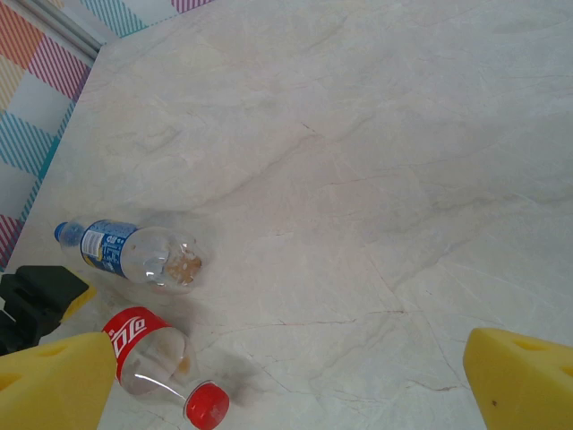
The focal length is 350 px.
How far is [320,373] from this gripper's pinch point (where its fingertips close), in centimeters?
19.2

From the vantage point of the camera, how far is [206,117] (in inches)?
17.47

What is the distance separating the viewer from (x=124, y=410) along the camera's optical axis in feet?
1.122

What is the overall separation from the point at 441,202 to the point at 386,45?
0.177 meters

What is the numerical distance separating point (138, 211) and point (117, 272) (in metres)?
0.117

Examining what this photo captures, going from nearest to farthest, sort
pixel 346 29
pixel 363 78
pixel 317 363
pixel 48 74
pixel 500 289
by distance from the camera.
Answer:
1. pixel 500 289
2. pixel 317 363
3. pixel 363 78
4. pixel 346 29
5. pixel 48 74

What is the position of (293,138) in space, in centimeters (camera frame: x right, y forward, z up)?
(1.1, 36.0, 7.9)

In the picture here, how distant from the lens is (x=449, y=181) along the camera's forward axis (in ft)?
0.875

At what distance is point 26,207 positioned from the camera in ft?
2.129

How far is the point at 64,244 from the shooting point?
0.425 metres

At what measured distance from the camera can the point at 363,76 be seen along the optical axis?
0.343m

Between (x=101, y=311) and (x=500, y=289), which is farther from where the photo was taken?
(x=101, y=311)

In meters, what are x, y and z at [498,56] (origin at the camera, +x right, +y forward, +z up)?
(0.175, 0.282, 0.129)

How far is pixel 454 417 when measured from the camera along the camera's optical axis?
21.4 cm

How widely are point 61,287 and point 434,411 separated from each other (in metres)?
0.300

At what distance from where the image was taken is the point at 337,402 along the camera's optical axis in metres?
0.250

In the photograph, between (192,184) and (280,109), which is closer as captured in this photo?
(280,109)

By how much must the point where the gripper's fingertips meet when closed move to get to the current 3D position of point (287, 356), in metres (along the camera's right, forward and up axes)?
(0.003, 0.188, -0.077)

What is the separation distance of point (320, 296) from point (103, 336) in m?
0.213

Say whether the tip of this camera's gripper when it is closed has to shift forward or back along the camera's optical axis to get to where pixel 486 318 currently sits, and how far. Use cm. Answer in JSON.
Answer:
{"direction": "forward", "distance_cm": 13.1}

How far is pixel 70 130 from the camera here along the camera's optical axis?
631 millimetres

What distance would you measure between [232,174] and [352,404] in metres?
0.249

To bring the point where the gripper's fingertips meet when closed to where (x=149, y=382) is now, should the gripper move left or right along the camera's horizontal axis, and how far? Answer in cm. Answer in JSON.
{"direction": "left", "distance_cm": 10.9}

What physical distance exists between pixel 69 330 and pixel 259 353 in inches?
10.98

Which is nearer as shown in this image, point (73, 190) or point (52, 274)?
point (52, 274)

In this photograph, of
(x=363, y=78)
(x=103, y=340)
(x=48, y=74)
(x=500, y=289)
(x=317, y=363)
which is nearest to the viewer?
(x=103, y=340)

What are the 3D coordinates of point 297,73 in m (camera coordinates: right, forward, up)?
(0.017, 0.391, 0.160)
